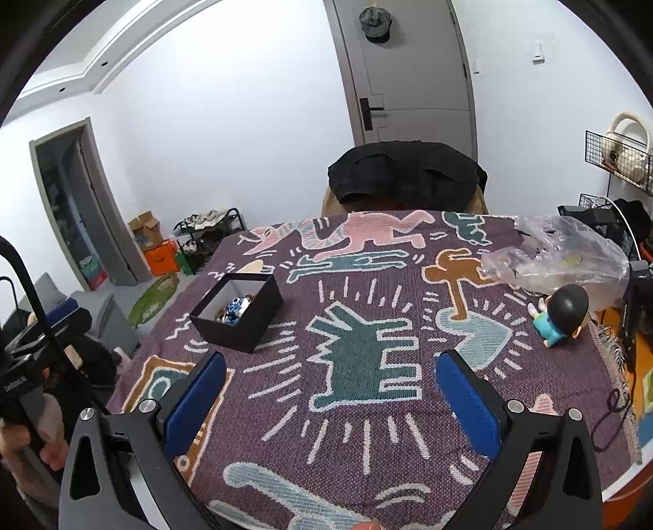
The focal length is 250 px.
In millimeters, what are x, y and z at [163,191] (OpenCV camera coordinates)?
(-1604, -863, 1916)

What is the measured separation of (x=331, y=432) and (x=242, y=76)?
206.5cm

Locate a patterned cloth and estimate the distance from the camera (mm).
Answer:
(359,428), 231 mm

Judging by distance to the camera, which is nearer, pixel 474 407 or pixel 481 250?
pixel 474 407

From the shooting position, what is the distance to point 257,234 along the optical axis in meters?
0.651

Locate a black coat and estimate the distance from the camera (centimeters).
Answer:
[408,173], 69.5 centimeters

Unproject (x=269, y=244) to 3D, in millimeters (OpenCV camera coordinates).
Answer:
(-153, -91, 620)

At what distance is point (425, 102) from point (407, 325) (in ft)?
5.496

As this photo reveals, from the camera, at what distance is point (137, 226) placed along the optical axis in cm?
201.7

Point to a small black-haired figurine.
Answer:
(559, 316)

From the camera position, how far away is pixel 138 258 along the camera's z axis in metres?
2.220

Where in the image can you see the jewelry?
(237, 309)

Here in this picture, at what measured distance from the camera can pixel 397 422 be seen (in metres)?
0.227

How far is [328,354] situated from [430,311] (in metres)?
0.160

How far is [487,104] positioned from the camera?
1.027 meters

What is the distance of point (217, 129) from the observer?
156.2 cm

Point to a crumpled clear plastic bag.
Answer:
[559,257]

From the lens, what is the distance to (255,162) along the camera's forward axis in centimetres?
171.7

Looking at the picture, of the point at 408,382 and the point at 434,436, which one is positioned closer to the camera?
the point at 434,436

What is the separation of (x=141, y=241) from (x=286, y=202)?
1.715 meters

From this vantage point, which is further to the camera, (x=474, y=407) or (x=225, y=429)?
(x=225, y=429)

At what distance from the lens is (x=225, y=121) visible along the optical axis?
1.523m
